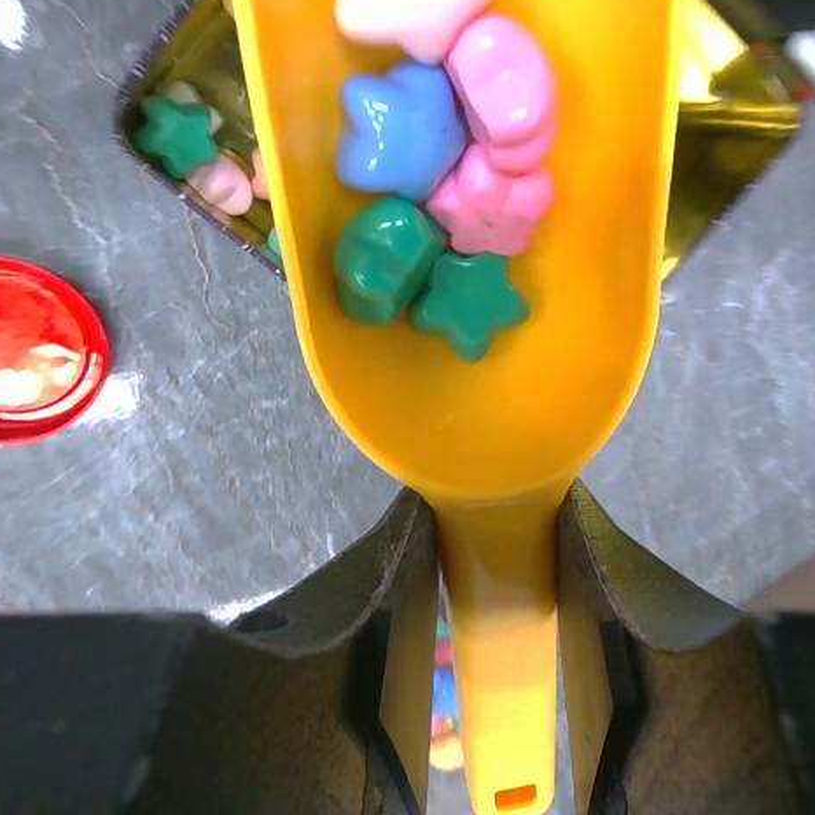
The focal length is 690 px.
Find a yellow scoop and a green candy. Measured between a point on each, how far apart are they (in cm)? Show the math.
Yellow scoop: at (490, 438), depth: about 11.6 cm
Green candy: at (467, 303), depth: about 11.2 cm
Difference in the image plane: about 2.3 cm
Depth difference = 11.6 - 11.2 = 0.4 cm
Straight-line distance = sqrt(difference in the image plane^2 + depth difference^2) = sqrt(2.3^2 + 0.4^2) = 2.3 cm
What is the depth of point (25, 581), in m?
0.264
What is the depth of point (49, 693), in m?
0.031
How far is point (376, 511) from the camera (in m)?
0.314
